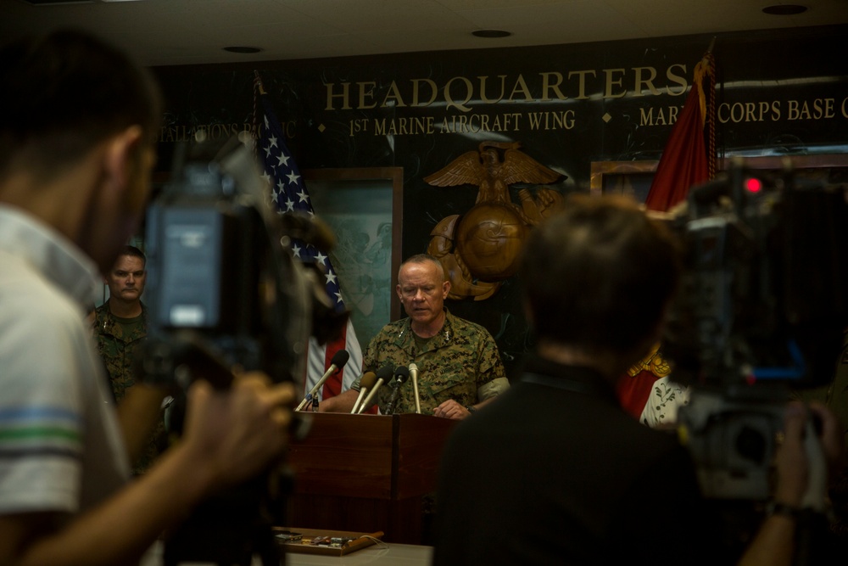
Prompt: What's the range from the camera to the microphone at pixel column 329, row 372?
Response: Close to 4.86 metres.

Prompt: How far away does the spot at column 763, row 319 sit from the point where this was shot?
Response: About 3.02 metres.

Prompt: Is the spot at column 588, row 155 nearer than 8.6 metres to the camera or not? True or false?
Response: true

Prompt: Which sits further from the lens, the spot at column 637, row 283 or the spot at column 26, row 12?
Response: the spot at column 26, row 12

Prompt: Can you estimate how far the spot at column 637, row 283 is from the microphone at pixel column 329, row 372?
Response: 2.00 metres or so.

